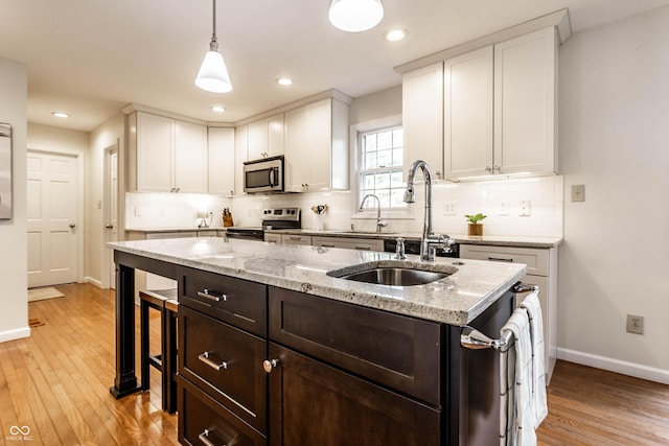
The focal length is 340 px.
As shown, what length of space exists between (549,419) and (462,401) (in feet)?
5.19

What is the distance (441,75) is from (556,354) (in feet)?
8.02

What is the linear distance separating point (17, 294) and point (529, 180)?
4.62m

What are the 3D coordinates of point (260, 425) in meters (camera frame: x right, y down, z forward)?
(-0.25, 0.68, 1.15)

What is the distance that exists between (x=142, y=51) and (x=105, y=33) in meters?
0.31

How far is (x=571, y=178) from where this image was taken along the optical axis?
2619 mm

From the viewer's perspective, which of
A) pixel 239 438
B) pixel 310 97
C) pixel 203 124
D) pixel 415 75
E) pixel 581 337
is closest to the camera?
pixel 239 438

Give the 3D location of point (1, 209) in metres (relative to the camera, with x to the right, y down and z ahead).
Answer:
(-2.88, -0.12, 2.95)

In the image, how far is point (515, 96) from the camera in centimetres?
256

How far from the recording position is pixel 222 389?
1.31 meters

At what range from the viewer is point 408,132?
10.3 feet

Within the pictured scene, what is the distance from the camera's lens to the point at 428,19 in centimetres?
244

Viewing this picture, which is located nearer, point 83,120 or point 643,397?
point 643,397

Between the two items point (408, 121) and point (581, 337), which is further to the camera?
point (408, 121)

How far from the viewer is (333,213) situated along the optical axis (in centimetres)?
422

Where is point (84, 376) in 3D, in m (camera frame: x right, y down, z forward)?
(-1.71, 1.05, 2.33)

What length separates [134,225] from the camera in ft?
14.9

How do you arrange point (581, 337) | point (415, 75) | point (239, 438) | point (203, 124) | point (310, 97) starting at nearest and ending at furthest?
point (239, 438)
point (581, 337)
point (415, 75)
point (310, 97)
point (203, 124)

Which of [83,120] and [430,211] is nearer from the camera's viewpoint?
[430,211]

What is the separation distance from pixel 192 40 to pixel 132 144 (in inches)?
86.7

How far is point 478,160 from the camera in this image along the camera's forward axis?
9.04ft

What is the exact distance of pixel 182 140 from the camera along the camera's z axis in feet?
15.4

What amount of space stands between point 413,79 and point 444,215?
130 centimetres
